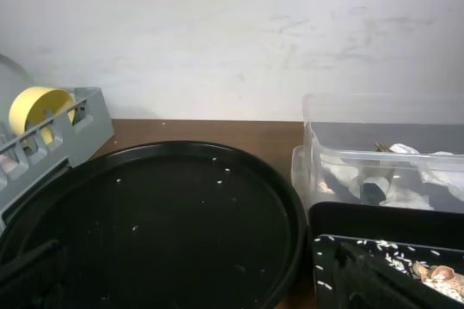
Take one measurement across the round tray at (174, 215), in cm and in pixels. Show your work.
Real span ~ 35.9 cm
Edge pixels: (10, 223), (305, 226)
Apparent span = sqrt((305 - 10)**2 + (226 - 223)**2) = 295 px
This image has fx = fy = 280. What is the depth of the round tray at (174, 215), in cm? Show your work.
Distance = focal length * real span / apparent span = 280 * 35.9 / 295 = 34.1 cm
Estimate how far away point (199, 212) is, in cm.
36.2
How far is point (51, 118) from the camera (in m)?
0.433
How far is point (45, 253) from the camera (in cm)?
8.3
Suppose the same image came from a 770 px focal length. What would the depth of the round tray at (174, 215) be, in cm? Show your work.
Distance = focal length * real span / apparent span = 770 * 35.9 / 295 = 93.7 cm
